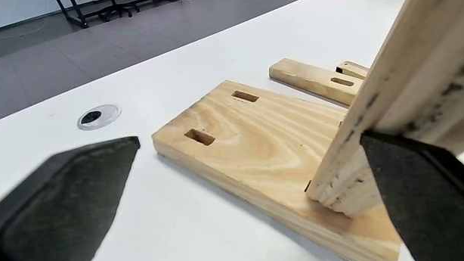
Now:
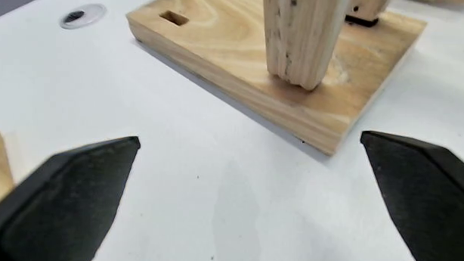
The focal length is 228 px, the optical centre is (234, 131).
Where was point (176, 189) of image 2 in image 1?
out of view
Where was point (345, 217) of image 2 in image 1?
out of view
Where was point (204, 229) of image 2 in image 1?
out of view
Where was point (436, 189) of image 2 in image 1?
on the gripper
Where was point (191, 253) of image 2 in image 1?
out of view
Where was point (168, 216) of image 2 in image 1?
out of view
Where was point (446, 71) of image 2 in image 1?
hidden
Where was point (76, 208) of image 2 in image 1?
on the gripper
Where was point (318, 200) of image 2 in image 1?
out of view
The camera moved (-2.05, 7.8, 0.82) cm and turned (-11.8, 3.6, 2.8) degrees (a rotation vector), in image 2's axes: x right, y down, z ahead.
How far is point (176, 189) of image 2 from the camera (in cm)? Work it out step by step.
Match in image 1: out of view, so can't triangulate
Depth ≈ 16.3 cm
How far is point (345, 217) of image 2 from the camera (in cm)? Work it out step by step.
Match in image 1: out of view, so can't triangulate
Depth ≈ 14.2 cm
